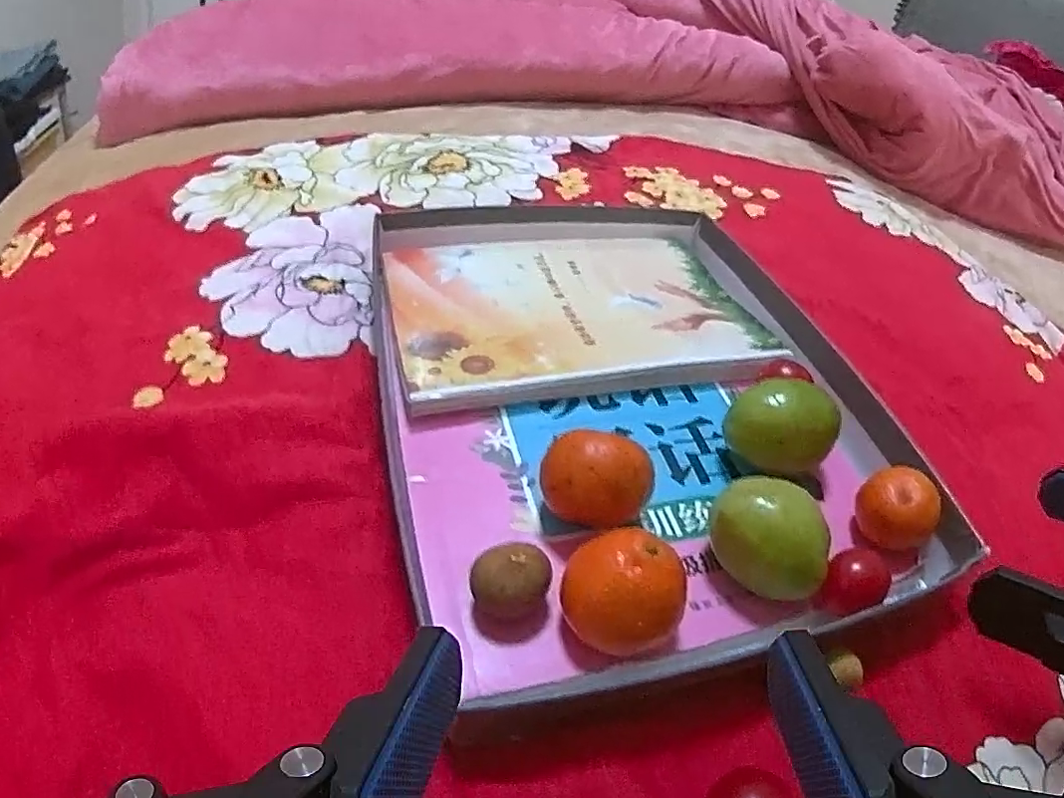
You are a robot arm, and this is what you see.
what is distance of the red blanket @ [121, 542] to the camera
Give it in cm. Roughly 19.1 centimeters.
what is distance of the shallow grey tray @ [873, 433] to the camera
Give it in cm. Roughly 29.2 centimeters.
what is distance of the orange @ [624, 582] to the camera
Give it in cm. Roughly 18.4 centimeters.
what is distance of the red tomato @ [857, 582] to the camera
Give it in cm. Roughly 21.6 centimeters.
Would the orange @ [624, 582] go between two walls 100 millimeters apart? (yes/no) Yes.
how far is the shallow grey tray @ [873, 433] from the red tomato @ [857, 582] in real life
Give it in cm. Roughly 10.5 centimeters.
